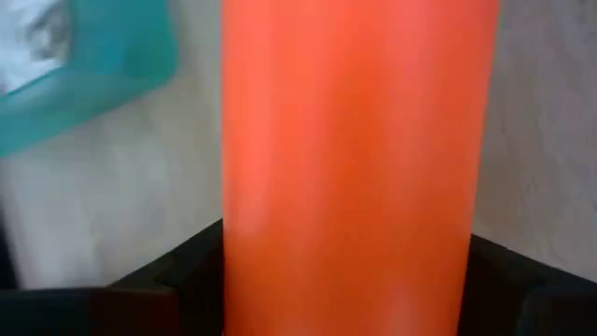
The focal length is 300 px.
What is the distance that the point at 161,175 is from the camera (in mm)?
201

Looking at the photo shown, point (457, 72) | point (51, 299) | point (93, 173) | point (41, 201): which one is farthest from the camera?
point (41, 201)

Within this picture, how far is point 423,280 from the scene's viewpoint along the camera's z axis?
2.59 inches

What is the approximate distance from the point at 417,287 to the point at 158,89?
0.19 m

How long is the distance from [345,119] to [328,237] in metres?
0.02

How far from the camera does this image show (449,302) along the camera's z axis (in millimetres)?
71

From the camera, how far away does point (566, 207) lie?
124 mm

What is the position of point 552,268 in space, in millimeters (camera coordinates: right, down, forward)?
(54, 21, 64)

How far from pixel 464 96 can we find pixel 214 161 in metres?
0.15

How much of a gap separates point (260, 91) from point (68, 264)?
0.28m

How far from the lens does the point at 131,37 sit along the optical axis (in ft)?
0.53

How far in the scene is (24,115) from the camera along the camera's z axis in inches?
6.92

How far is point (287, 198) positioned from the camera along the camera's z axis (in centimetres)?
6.4

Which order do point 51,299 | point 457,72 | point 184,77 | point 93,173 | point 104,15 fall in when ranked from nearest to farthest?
1. point 51,299
2. point 457,72
3. point 104,15
4. point 184,77
5. point 93,173

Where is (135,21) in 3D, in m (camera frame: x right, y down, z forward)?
(-0.091, -0.083, 0.165)

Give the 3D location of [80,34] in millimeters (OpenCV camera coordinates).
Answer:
(-96, -60, 131)

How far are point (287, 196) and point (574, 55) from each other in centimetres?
13.3

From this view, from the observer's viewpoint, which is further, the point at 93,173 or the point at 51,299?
the point at 93,173

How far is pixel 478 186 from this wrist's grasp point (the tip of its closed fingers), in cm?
7.5

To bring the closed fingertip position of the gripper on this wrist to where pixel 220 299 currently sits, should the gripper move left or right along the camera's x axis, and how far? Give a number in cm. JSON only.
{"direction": "left", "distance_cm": 3.1}

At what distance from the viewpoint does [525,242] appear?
0.430ft

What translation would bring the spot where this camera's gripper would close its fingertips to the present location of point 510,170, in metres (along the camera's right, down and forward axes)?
(0.081, -0.020, 0.020)

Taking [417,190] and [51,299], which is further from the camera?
[417,190]

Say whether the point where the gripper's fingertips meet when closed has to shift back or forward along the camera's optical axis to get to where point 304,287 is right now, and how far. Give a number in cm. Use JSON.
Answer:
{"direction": "back", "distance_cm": 4.5}

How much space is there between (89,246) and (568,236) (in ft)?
0.99

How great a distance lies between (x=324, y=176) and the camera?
61 mm
